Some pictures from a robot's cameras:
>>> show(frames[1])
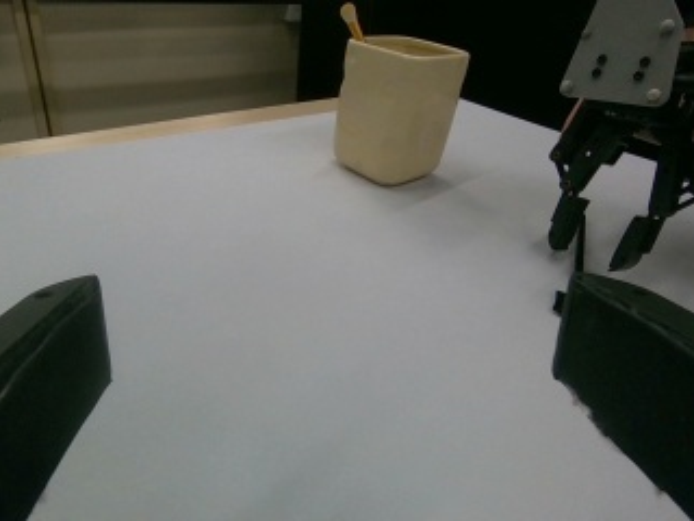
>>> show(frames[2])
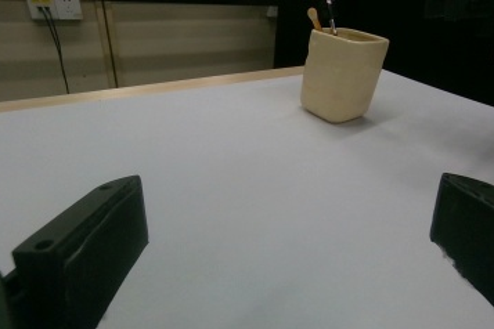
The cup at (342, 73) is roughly 98 millimeters across.
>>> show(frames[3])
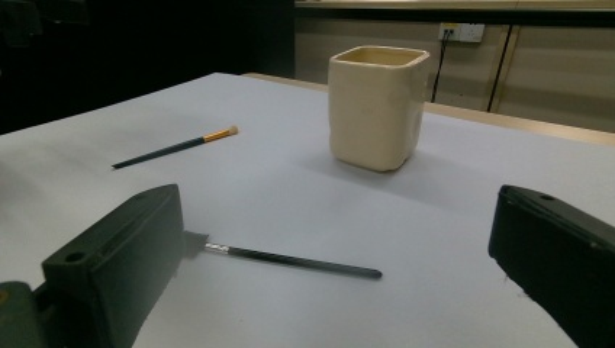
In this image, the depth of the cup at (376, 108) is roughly 291 millimeters.
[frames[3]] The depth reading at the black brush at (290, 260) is 235 millimeters.
